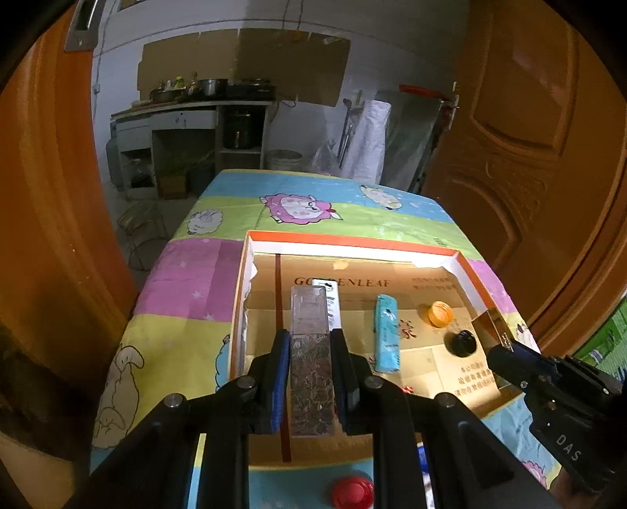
Q: Please compare the gold box located at [495, 327] and the cartoon tablecloth located at [188, 282] and say which is nearer to the camera.
A: the gold box
Q: Roughly how far is the gold box located at [495, 327] from the spot at pixel [150, 302] in the actual scene?
A: approx. 0.300 m
Q: Between the orange-rimmed tray located at [353, 240] and the spot at pixel [265, 137], what's closest to the camera?
A: the orange-rimmed tray located at [353, 240]
